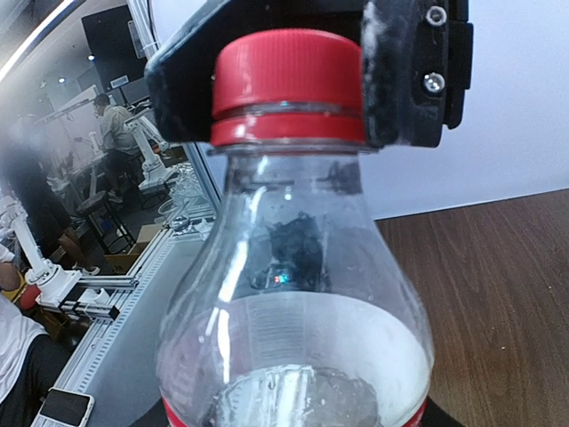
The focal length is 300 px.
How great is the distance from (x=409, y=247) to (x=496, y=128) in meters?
0.342

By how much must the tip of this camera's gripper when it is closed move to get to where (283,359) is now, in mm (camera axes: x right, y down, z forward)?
(-3, -26, -39)

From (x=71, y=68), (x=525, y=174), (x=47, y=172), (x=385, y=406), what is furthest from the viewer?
(x=71, y=68)

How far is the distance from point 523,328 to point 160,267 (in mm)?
819

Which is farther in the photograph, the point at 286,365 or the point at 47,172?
the point at 47,172

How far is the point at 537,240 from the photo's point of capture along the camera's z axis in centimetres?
45.1

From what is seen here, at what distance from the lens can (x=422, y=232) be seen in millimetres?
594

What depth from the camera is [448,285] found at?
46.1cm

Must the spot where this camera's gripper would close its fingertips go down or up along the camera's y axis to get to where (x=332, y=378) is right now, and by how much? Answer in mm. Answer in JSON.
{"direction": "up", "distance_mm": 23}

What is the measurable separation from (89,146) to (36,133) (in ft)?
2.251

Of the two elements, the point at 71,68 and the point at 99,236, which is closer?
the point at 99,236

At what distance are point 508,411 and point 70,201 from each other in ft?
10.642

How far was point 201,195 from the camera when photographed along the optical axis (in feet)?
3.306

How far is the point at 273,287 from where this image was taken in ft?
0.189

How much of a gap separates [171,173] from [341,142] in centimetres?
131.1

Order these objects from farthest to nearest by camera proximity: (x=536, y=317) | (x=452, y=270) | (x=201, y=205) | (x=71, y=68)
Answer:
(x=71, y=68), (x=201, y=205), (x=452, y=270), (x=536, y=317)

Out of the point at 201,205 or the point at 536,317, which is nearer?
the point at 536,317

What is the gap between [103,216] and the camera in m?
2.898

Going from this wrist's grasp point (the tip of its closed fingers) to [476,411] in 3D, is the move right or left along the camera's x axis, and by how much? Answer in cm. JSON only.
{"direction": "right", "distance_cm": 23.7}

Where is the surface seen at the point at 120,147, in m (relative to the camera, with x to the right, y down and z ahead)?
(-1.823, -0.698, 2.874)

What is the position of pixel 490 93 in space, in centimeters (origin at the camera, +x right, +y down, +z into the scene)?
(43.1, -25.2, 51.3)

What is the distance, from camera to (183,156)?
1220 mm

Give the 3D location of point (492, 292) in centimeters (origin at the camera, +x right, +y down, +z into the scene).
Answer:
(33.8, 13.4, 41.2)

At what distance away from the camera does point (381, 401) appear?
51 millimetres

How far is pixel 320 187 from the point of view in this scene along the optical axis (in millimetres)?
58

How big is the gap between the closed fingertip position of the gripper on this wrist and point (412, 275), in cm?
47.6

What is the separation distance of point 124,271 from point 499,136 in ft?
5.563
